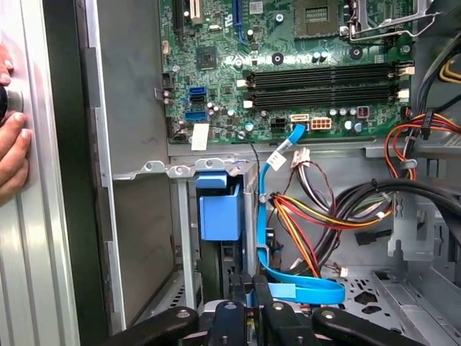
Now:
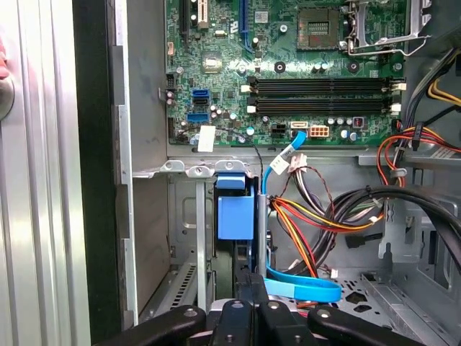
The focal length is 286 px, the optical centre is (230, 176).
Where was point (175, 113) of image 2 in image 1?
[173, 112]
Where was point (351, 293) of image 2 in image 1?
[361, 293]
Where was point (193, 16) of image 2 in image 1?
[186, 13]
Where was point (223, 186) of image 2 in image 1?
[203, 185]
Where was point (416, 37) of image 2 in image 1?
[424, 15]
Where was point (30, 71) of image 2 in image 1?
[36, 79]
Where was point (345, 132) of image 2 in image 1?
[349, 123]
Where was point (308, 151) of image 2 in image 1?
[312, 144]
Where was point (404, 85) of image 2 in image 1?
[412, 69]
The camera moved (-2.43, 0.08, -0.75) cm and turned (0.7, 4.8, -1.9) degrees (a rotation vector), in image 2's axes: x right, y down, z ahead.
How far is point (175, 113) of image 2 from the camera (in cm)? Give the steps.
In image 1: (173, 112)
Lens distortion: small
With the camera's turn undone = (173, 112) rotated by (-0.7, -4.8, 1.9) degrees = (150, 112)
Shift in x = 150 − 175 = -25 px
Pixels from centre = 150 − 230 = -80 px
Depth = (focal length × move right − pixels from centre × move ahead) ÷ shift = (286 × (-2.43) − (-80) × (-0.75)) ÷ (-25) = (-694.98 − 60) ÷ (-25) = -754.98 ÷ (-25) = 30.2 cm
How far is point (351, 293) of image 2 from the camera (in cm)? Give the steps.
In image 1: (361, 293)
Lens distortion: small
With the camera's turn undone = (361, 293) rotated by (-0.7, -4.8, 1.9) degrees = (330, 297)
Shift in x = 330 − 351 = -21 px
Pixels from centre = 330 − 230 = 100 px
Depth = (focal length × move right − pixels from centre × move ahead) ÷ shift = (286 × (-2.43) − 100 × (-0.75)) ÷ (-21) = (-694.98 − (-75)) ÷ (-21) = -619.98 ÷ (-21) = 29.5 cm
